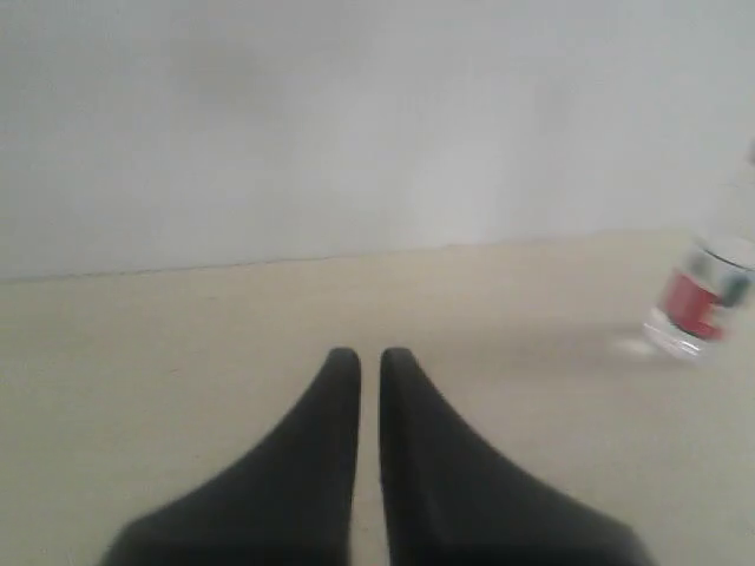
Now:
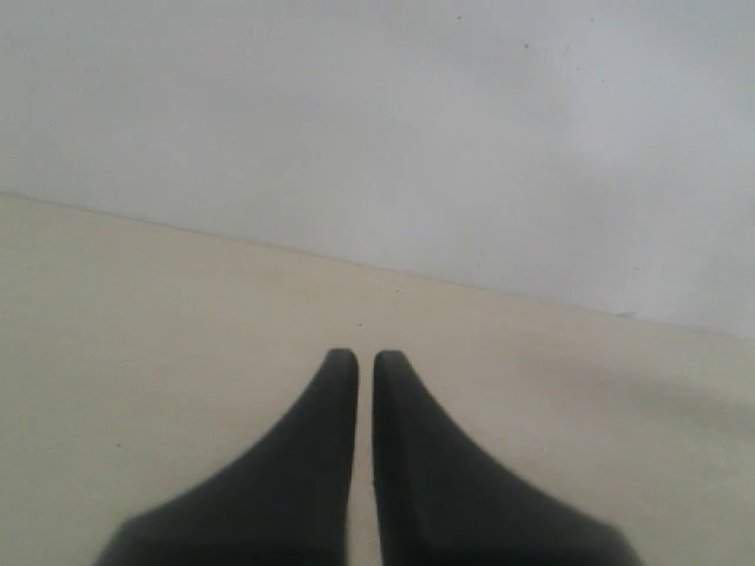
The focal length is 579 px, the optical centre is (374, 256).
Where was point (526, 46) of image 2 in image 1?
[317, 24]
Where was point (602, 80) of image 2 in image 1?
[410, 51]
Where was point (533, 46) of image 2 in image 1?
[325, 23]
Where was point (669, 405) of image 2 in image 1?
[512, 383]
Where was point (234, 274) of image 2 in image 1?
[18, 349]
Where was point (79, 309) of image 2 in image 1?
out of view
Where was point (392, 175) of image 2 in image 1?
[191, 187]
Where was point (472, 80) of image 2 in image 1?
[260, 71]
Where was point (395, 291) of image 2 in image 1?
[226, 313]
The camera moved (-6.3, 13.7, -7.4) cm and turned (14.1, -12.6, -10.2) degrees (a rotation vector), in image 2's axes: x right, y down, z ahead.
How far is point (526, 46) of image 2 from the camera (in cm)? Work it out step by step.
Match in image 1: (317, 24)
Lens distortion: small
Corrected for the turn = (317, 24) rotated by (-14.1, 12.6, 10.2) degrees = (472, 181)
Shift in y = 181 − 46 = 135 px
Pixels from centre = 181 − 256 = -75 px
Depth = (focal length × move down − pixels from centre × move ahead) ÷ shift = (579 × 13.7 − (-75) × (-7.4)) ÷ 135 = (7932.3 − 555) ÷ 135 = 7377.3 ÷ 135 = 54.6 cm
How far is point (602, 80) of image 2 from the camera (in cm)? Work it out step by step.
Match in image 1: (410, 51)
Lens distortion: small
Corrected for the turn = (410, 51) rotated by (-14.1, 12.6, 10.2) degrees = (560, 216)
Shift in y = 216 − 80 = 136 px
Pixels from centre = 216 − 256 = -40 px
Depth = (focal length × move down − pixels from centre × move ahead) ÷ shift = (579 × 13.7 − (-40) × (-7.4)) ÷ 136 = (7932.3 − 296) ÷ 136 = 7636.3 ÷ 136 = 56.1 cm
